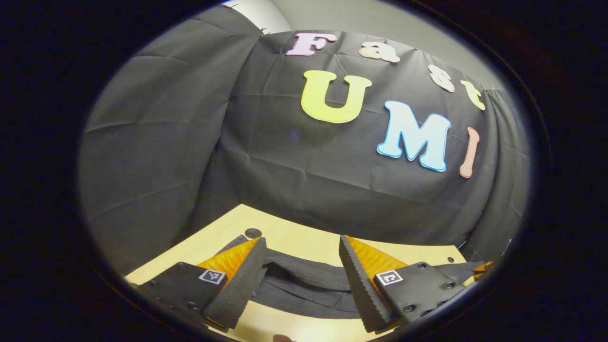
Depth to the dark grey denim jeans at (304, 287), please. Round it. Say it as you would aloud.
eleven inches
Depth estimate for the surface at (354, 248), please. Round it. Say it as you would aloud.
four inches
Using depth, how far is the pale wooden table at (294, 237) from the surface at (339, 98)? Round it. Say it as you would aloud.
twenty-nine inches
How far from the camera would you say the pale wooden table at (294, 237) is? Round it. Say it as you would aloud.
twenty inches
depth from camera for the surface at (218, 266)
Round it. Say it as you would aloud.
three inches
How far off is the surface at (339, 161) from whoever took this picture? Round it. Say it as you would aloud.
twenty-eight inches
